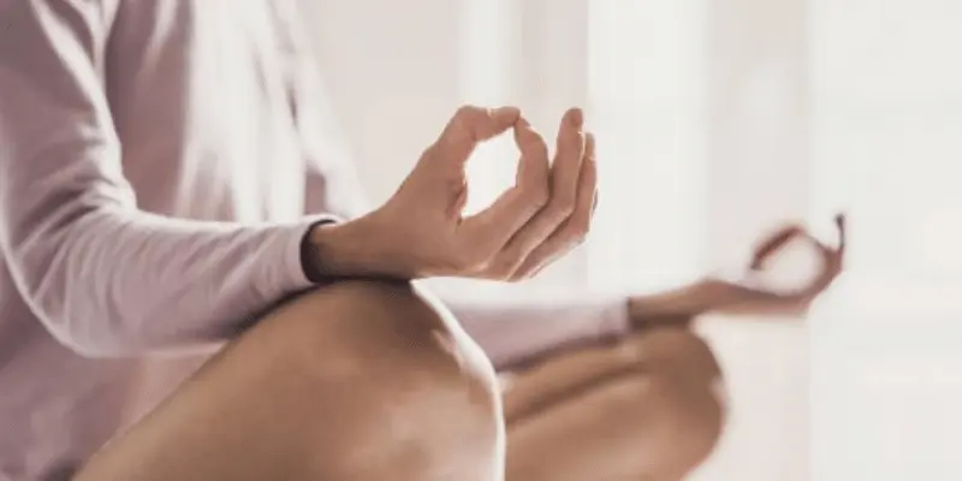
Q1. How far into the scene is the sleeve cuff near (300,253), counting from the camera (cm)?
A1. It's 136.9 cm away.

